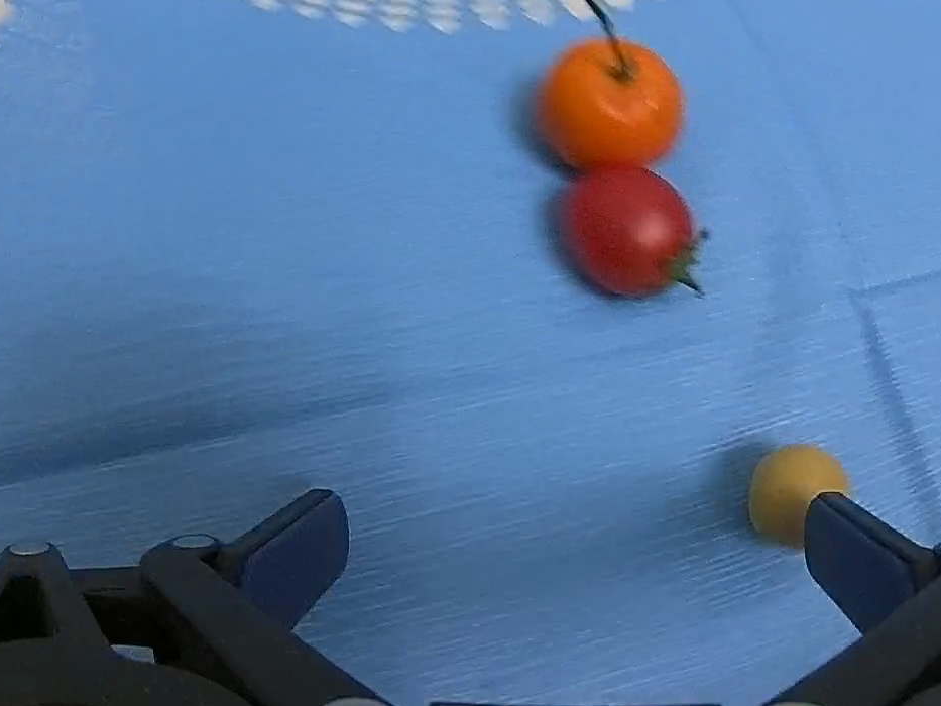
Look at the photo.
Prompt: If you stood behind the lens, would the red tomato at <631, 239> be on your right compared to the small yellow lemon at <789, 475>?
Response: no

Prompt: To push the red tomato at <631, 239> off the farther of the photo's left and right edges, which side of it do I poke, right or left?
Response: right

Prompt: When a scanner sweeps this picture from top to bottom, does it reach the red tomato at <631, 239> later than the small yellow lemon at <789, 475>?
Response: no

